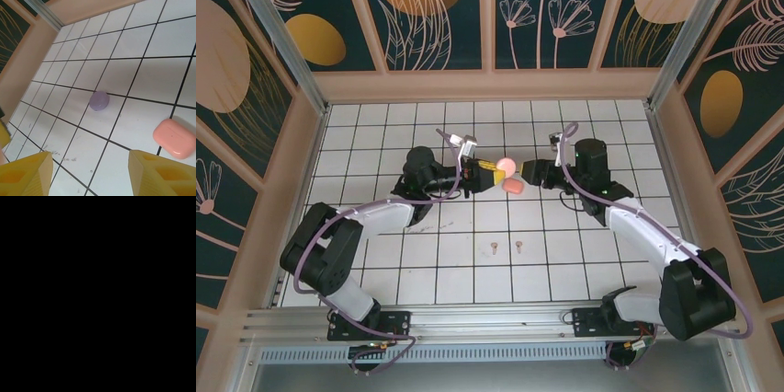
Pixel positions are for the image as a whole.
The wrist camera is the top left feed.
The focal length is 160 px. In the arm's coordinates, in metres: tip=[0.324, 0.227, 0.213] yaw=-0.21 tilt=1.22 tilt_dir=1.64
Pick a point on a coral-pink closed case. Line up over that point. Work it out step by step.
Coral-pink closed case: at (175, 138)
Spot straight below the gripper: (180, 195)
Error right in the image ≈ 0.022 m (measured in the arm's xy plane; from this camera angle, the point appears left of the landing spot)
Error up in the image ≈ 0.067 m
Image right, in the arm's axes = (cos(yaw), sin(yaw)) = (cos(-0.21), sin(-0.21)) = (0.978, -0.208)
Image up, in the arm's axes = (-sin(yaw), cos(yaw)) = (0.208, 0.978)
Move = error right × image right + error up × image up = 0.022 × (0.978, -0.208) + 0.067 × (0.208, 0.978) = (0.035, 0.061) m
Target = tip + move = (0.324, 0.227) + (0.035, 0.061) = (0.359, 0.288) m
Distance to move = √(0.035² + 0.061²) = 0.070 m
Lined up to begin with (within 0.02 m)? 0.070 ≥ 0.02, so no
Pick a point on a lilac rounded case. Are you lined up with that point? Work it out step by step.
Lilac rounded case: at (99, 101)
Spot straight below the gripper: (180, 195)
Error right in the image ≈ -0.103 m
Error up in the image ≈ 0.195 m
Image right, in the arm's axes = (cos(yaw), sin(yaw)) = (cos(-0.21), sin(-0.21)) = (0.978, -0.208)
Image up, in the arm's axes = (-sin(yaw), cos(yaw)) = (0.208, 0.978)
Move = error right × image right + error up × image up = -0.103 × (0.978, -0.208) + 0.195 × (0.208, 0.978) = (-0.060, 0.212) m
Target = tip + move = (0.324, 0.227) + (-0.060, 0.212) = (0.264, 0.439) m
Distance to move = √((-0.060)² + 0.212²) = 0.220 m
Lined up (within 0.02 m)? 0.220 ≥ 0.02, so no
